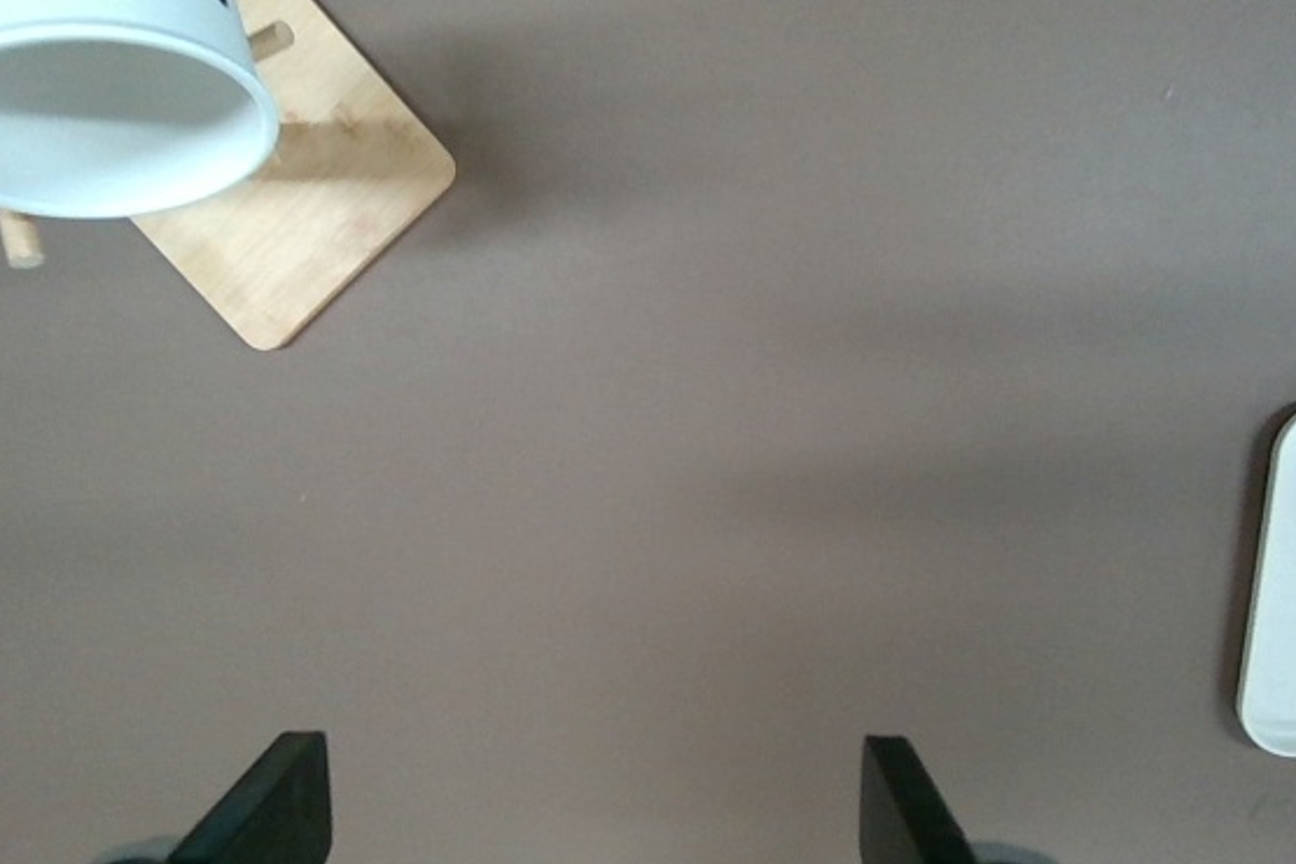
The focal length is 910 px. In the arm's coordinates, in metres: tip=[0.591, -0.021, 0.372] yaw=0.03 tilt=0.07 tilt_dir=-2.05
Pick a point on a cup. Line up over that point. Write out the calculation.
Cup: at (80, 82)
Going straight down, the gripper lands at: (656, 452)
Offset right in the image ≈ -0.160 m
Offset up in the image ≈ 0.154 m
Image right, in the arm's axes = (cos(yaw), sin(yaw)) = (cos(0.03), sin(0.03)) = (1.000, 0.030)
Image up, in the arm's axes = (-sin(yaw), cos(yaw)) = (-0.030, 1.000)
Move = offset right * image right + offset up * image up = -0.160 * (1.000, 0.030) + 0.154 * (-0.030, 1.000) = (-0.165, 0.149) m
New position = tip + move = (0.591, -0.021) + (-0.165, 0.149) = (0.426, 0.128) m
Length of the move = sqrt((-0.165)^2 + 0.149^2) = 0.222 m
Already lined up (within 0.02 m)? 0.222 >= 0.02, so no
